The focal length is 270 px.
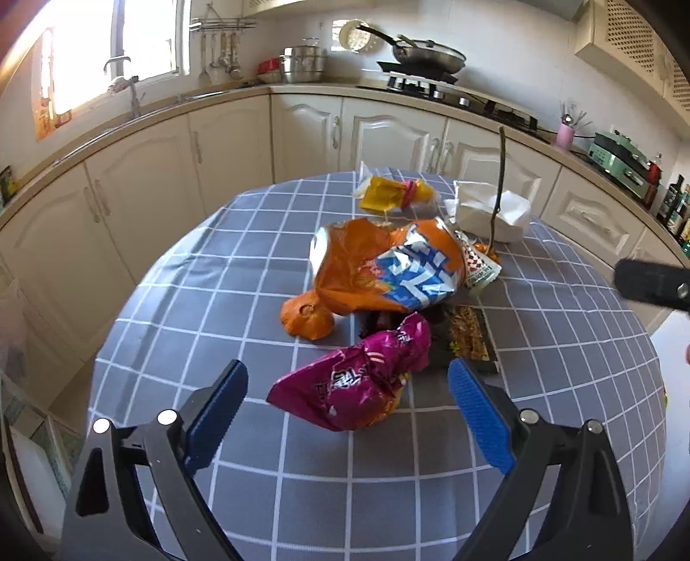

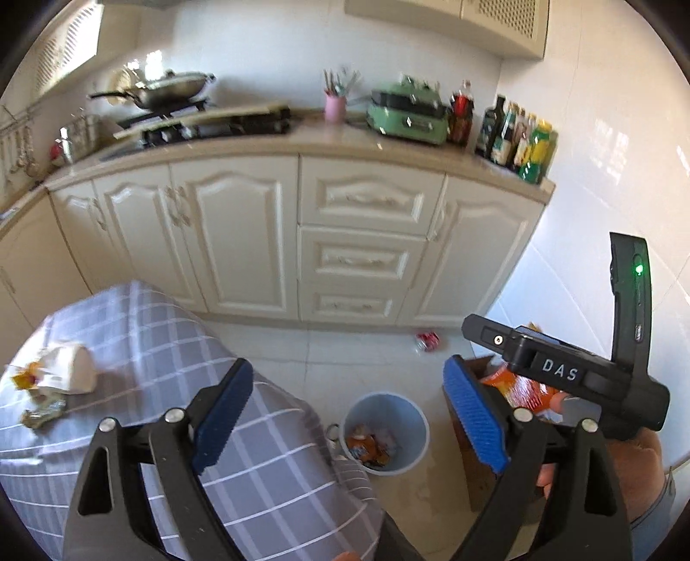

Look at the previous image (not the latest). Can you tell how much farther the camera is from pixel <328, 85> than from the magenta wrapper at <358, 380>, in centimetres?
Around 76 centimeters deeper.

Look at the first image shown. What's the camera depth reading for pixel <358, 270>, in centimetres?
17 centimeters, roughly.

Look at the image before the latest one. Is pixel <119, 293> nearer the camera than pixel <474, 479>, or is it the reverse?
Pixel <474, 479>, by the look of it.

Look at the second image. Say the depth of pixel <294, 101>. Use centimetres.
Its depth is about 95 centimeters.

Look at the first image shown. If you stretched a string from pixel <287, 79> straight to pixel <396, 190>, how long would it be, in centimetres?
Around 145 centimeters, point to point.

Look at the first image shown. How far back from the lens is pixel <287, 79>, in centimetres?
It's about 113 centimeters away.

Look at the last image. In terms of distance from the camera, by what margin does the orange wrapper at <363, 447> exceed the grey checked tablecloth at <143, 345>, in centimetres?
My estimate is 53 centimeters.

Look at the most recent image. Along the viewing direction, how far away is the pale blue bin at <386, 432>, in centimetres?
The pale blue bin at <386, 432> sits about 81 centimeters away.

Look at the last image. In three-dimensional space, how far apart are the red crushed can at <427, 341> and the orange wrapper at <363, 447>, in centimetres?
Just about 56 centimeters.

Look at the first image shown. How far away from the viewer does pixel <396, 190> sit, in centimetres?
Pixel <396, 190> sits about 25 centimeters away.

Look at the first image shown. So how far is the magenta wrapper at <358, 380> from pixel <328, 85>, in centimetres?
Somewhere around 116 centimeters.

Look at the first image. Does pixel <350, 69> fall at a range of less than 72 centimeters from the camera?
No.

